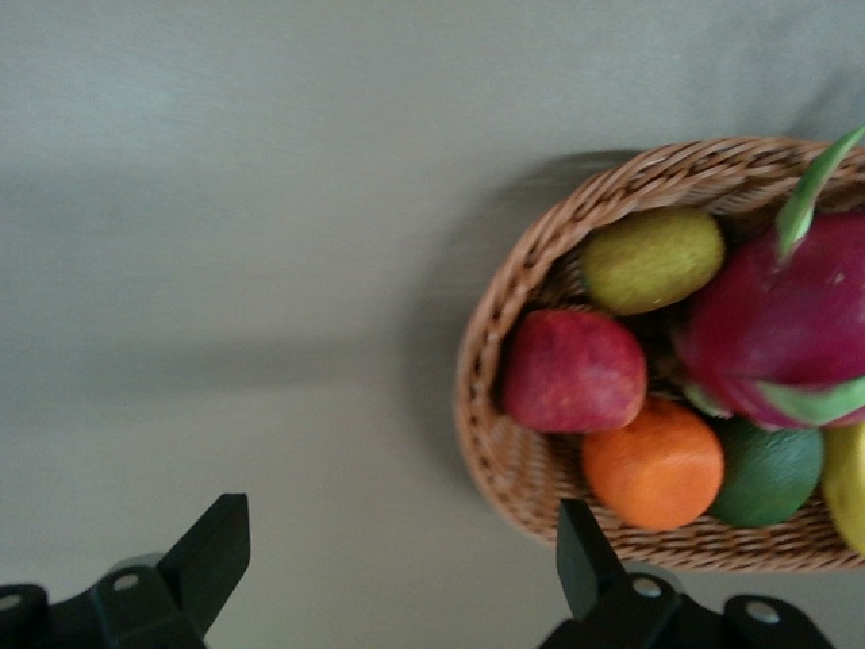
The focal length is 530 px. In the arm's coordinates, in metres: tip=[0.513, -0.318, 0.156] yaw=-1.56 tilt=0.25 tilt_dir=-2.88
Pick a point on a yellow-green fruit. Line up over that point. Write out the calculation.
Yellow-green fruit: at (644, 262)
Spot straight below the gripper: (401, 344)
Gap right in the picture ≈ 0.113 m
Gap up in the picture ≈ 0.061 m
Picture right, in the arm's axes = (cos(yaw), sin(yaw)) = (cos(-1.56), sin(-1.56)) = (0.011, -1.000)
Picture up, in the arm's axes = (-sin(yaw), cos(yaw)) = (1.000, 0.011)
Move = gap right × picture right + gap up × picture up = 0.113 × (0.011, -1.000) + 0.061 × (1.000, 0.011) = (0.062, -0.112) m
New position = tip + move = (0.513, -0.318) + (0.062, -0.112) = (0.575, -0.430) m
Length of the move = √(0.062² + (-0.112)²) = 0.128 m
Lined up already (within 0.02 m)? 0.128 ≥ 0.02, so no
